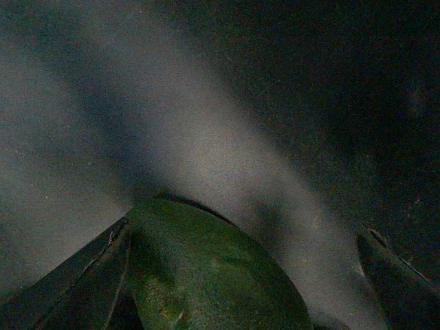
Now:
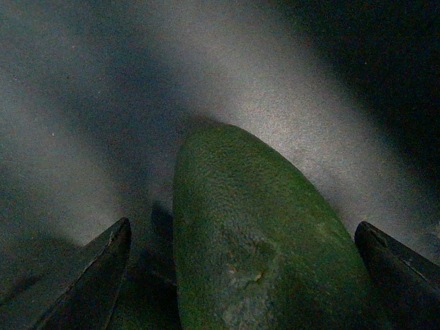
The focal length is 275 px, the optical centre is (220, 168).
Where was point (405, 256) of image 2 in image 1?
on the gripper
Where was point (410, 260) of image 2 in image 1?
on the gripper
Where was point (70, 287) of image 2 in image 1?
on the gripper
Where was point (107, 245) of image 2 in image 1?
on the gripper
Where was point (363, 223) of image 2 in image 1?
on the gripper
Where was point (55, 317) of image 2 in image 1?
on the gripper
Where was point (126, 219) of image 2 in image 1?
on the gripper
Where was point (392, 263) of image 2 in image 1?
on the gripper
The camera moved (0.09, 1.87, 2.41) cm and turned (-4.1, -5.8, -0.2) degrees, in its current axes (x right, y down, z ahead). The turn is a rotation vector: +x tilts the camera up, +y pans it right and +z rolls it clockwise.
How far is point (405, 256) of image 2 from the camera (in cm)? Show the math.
Match in image 1: it moves with the camera, so can't triangulate
Estimated depth ~ 7.7 cm
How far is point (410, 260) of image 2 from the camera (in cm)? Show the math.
Match in image 1: it moves with the camera, so can't triangulate
Estimated depth ~ 7.5 cm
